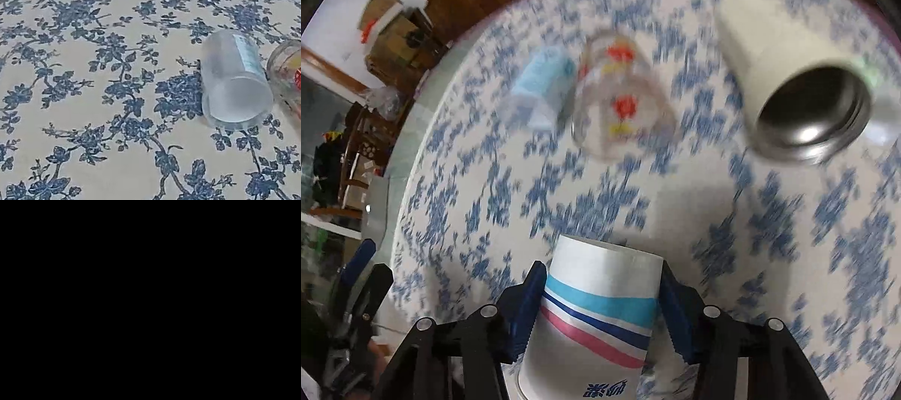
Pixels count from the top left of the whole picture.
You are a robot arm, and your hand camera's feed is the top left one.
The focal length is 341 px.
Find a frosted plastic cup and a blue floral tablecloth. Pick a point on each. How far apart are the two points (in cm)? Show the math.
Frosted plastic cup: at (234, 86), depth ≈ 26.0 cm
Blue floral tablecloth: at (93, 136), depth ≈ 27.6 cm
Difference in the image plane ≈ 11.9 cm
Depth difference = 27.6 − 26.0 = 1.6 cm
Straight-line distance = √(difference in the image plane² + depth difference²) = √(11.9² + 1.6²) = 12.0 cm
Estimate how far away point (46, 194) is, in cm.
23.6
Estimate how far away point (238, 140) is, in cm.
28.0
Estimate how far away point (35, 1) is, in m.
0.45
